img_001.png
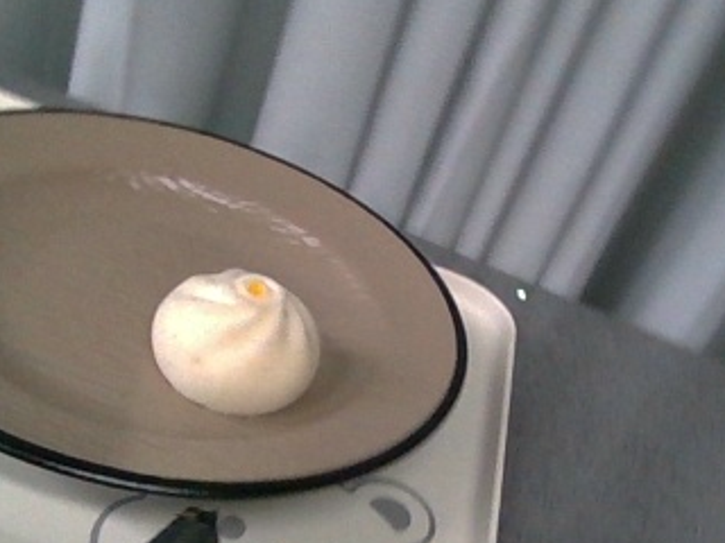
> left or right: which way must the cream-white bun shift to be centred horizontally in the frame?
right
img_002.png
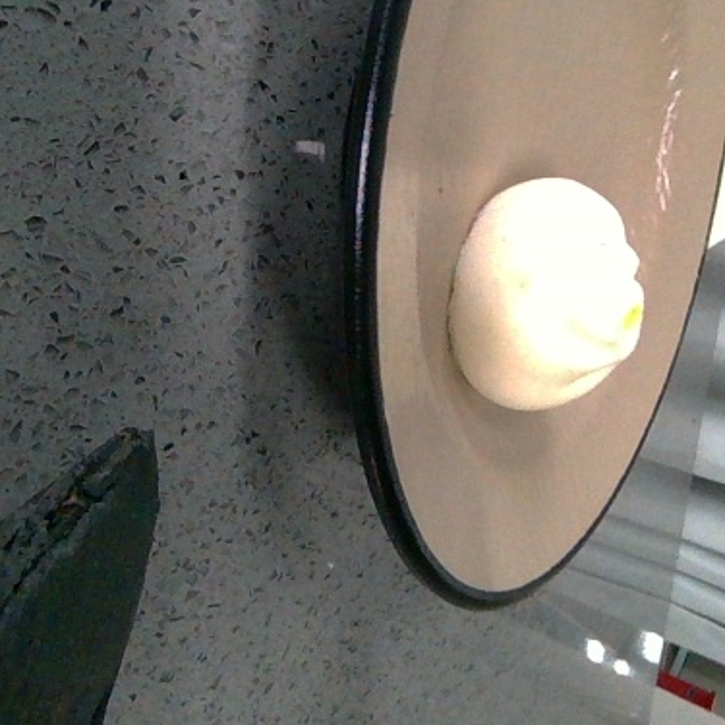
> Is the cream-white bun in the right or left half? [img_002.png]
right
